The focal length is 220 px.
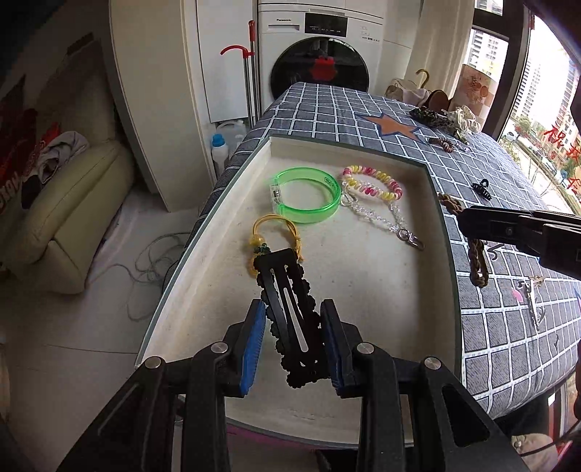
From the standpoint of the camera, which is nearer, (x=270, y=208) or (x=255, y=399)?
(x=255, y=399)

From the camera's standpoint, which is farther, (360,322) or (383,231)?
(383,231)

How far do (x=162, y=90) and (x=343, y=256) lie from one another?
805 mm

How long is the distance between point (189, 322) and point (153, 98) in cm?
80.2

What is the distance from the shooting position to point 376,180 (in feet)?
0.842

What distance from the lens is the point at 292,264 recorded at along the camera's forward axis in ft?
0.440

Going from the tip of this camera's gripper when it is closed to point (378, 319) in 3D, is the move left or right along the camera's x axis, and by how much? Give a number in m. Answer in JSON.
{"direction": "right", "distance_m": 0.067}

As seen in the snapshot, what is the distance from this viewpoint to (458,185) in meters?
0.278

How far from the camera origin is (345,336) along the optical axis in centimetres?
8.8

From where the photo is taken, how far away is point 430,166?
29.9cm

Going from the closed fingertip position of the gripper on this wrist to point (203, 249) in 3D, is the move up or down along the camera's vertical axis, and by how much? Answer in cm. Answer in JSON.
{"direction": "up", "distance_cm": 3.4}

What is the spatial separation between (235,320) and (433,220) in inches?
8.30

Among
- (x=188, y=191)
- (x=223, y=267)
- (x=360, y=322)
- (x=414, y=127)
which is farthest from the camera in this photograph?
(x=188, y=191)

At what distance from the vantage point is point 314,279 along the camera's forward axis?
7.02 inches

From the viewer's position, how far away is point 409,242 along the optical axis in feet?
0.659

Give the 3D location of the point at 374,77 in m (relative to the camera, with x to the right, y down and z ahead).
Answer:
(0.418, -0.881, 0.848)

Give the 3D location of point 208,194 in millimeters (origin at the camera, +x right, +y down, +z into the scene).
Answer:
(-387, -249, 957)

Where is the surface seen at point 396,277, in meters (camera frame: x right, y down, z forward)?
(0.090, 0.026, 0.180)

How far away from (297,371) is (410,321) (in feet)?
0.346

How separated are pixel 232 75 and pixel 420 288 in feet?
3.569

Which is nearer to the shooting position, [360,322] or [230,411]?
[230,411]

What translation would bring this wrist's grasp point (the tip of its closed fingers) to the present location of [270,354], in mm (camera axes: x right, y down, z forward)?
(-15, 40, 14)

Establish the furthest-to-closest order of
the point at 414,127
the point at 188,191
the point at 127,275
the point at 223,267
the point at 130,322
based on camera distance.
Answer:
the point at 188,191
the point at 127,275
the point at 130,322
the point at 414,127
the point at 223,267

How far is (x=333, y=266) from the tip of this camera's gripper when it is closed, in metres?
0.068

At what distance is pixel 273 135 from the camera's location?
10.41 inches

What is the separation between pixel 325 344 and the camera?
0.095 meters

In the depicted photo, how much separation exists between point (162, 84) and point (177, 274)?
2.505 ft
